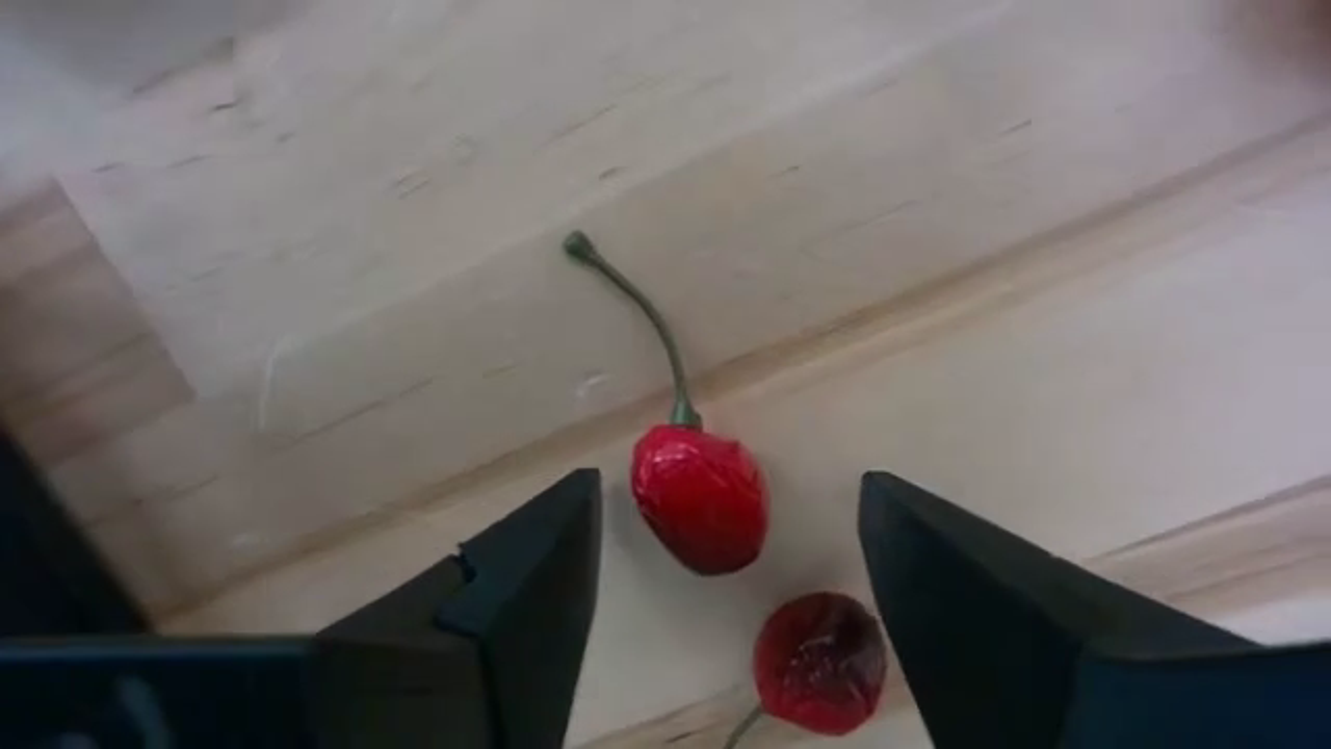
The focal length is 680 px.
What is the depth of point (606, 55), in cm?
9.6
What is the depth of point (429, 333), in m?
0.108
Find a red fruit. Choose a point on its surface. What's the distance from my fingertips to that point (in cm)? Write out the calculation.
Where the fingertips would meet: at (733, 498), depth ≈ 11.0 cm
Red fruit: at (820, 652), depth ≈ 10.6 cm
Forward = object depth - fingertip depth = 10.6 - 11.0 = -0.4 cm
Right of the fingertips ≈ 1.4 cm
Down from the fingertips ≈ 2.4 cm
Total distance = √(forward² + right² + down²) = √((-0.4)² + 1.4² + 2.4²) = 2.8 cm
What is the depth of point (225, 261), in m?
0.106
